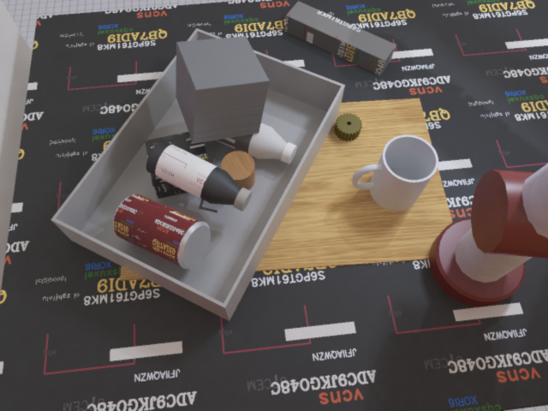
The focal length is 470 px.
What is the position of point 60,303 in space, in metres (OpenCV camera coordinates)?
(-0.294, 0.135, 0.645)

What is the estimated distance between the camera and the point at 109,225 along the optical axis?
690mm

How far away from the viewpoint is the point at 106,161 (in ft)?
2.206

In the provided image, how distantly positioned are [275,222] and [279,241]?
50mm

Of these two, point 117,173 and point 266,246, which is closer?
point 266,246

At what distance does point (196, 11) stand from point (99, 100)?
0.257 metres

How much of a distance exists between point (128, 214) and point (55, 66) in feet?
1.242

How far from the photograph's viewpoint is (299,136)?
30.06 inches

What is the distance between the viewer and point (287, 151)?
704mm

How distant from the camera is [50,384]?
600 mm

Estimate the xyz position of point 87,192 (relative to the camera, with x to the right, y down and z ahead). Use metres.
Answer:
(-0.262, -0.019, 0.660)

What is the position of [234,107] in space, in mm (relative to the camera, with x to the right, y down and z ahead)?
(-54, -133, 638)

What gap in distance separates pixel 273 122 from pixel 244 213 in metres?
0.171

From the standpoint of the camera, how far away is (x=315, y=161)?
748mm

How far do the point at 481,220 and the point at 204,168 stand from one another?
34.8cm

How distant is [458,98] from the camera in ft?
2.659

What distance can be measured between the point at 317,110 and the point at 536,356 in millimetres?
476

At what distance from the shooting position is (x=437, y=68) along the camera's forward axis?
0.838 metres

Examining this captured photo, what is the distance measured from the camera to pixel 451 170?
2.455 feet
